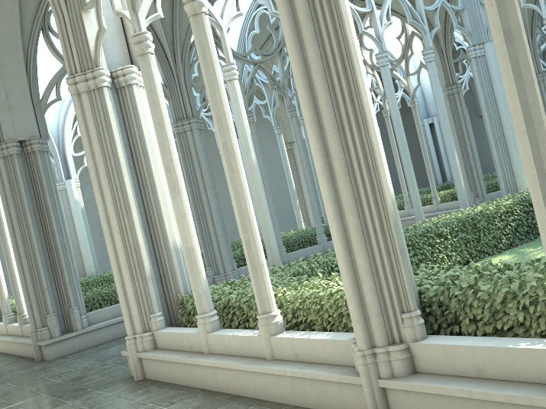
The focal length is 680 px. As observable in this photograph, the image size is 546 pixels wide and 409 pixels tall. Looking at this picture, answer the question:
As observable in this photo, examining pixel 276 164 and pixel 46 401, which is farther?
pixel 276 164

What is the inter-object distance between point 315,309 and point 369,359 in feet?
5.30

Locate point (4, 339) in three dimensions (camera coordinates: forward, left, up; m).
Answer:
(14.75, 5.72, -2.87)

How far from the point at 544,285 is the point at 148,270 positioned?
555cm

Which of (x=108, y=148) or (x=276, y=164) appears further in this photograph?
(x=276, y=164)

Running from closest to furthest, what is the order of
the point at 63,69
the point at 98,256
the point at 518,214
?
the point at 518,214 < the point at 63,69 < the point at 98,256

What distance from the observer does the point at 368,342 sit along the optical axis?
516 cm

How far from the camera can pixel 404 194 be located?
22.7 metres

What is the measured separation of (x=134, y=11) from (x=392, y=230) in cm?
434

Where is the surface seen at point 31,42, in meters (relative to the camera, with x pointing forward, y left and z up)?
(13.04, 4.60, 3.10)

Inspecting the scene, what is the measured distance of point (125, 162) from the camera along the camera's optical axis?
8.97 m

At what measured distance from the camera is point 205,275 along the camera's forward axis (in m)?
7.79

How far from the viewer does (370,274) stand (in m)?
5.12

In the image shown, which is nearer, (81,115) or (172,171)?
(172,171)

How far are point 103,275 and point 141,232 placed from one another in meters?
13.0

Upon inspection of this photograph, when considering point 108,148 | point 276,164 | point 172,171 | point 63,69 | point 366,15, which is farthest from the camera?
point 276,164

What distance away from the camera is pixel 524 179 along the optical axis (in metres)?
13.7

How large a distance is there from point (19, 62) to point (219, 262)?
5.71 metres

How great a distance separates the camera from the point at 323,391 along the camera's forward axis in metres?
5.79

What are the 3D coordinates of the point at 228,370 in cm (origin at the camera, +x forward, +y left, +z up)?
(708, 46, -172)

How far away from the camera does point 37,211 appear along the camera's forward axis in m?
12.9

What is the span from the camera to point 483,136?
34.8 meters

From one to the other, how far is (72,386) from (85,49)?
4.62 m
